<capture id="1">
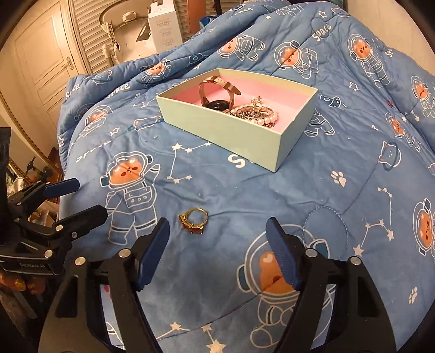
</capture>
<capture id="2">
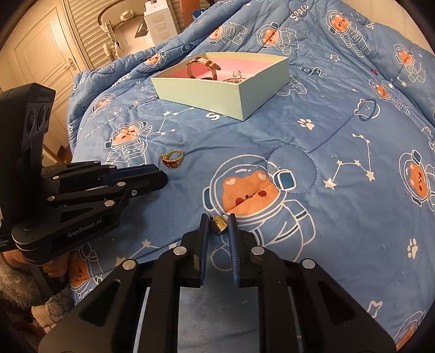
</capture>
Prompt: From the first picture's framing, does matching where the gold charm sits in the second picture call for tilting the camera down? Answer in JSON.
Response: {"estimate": "yes"}

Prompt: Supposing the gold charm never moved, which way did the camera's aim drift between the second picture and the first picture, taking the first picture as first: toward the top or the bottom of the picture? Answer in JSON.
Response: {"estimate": "the bottom"}

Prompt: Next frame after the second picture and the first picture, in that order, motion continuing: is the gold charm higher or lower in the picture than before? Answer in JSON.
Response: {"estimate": "lower"}

